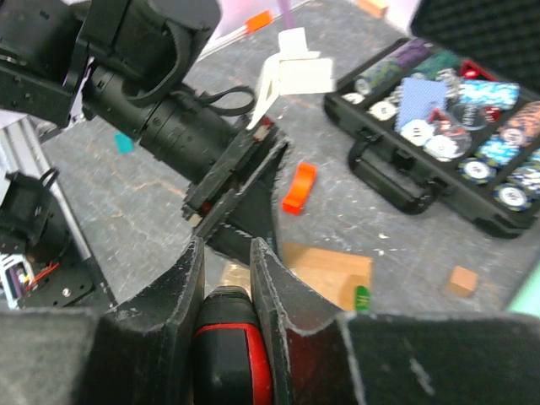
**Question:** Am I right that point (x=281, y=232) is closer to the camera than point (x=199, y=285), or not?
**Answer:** no

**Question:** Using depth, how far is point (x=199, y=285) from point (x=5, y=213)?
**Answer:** about 414 millimeters

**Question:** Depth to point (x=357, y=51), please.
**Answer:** about 724 millimeters

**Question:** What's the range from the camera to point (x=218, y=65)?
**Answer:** about 722 millimeters

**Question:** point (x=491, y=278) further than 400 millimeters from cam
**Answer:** yes

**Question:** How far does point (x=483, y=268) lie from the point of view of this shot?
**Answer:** about 495 millimeters

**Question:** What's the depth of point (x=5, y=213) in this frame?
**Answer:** about 390 millimeters

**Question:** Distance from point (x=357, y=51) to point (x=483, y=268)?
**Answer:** about 454 millimeters

